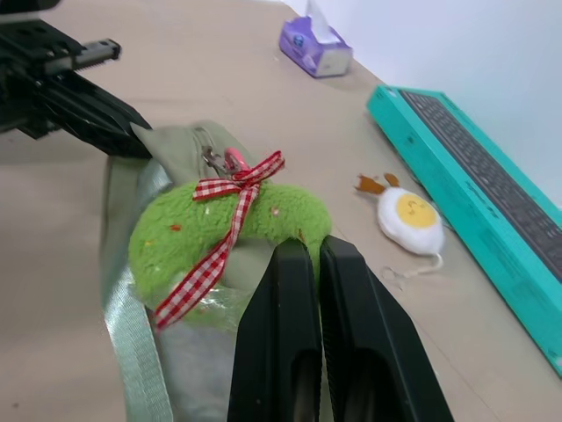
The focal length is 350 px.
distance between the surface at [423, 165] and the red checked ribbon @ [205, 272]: 44.6 cm
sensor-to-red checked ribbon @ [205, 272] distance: 11.1 cm
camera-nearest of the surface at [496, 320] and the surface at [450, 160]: The surface at [496, 320]
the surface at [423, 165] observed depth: 48.5 cm
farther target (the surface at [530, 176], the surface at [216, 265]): The surface at [530, 176]
